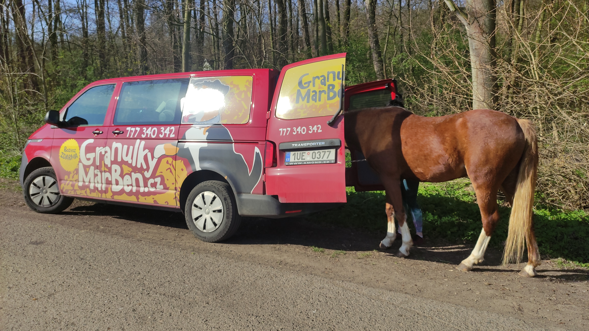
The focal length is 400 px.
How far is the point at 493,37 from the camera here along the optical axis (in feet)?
21.7

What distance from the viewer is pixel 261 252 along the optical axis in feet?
15.2

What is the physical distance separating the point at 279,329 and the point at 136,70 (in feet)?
59.8

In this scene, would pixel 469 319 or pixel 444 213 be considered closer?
pixel 469 319

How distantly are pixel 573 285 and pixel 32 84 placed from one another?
58.7 feet

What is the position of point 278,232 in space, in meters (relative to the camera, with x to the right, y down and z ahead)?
(-0.22, 0.93, 5.56)

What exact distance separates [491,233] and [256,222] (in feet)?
10.7

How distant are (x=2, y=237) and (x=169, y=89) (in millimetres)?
2760

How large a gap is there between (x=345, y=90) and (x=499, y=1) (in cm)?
553

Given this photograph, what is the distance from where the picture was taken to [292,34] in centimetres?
1577

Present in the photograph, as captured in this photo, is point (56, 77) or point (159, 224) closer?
point (159, 224)

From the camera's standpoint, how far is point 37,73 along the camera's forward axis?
50.0 ft

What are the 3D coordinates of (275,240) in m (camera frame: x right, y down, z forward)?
(-0.24, 0.96, 5.20)

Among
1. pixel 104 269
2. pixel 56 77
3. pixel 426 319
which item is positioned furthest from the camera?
pixel 56 77

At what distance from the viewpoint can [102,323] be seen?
288cm

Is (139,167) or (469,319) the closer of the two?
(469,319)

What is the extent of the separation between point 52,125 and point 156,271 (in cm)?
366

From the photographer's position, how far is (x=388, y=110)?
185 inches

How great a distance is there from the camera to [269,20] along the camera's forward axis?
49.4 ft

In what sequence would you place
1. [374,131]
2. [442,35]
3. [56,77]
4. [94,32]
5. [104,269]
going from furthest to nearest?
[94,32], [56,77], [442,35], [374,131], [104,269]

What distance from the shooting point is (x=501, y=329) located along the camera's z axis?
2.88 m

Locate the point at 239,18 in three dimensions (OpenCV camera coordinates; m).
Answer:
(-1.52, -4.09, 11.29)

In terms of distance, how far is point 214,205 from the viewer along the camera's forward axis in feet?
15.9
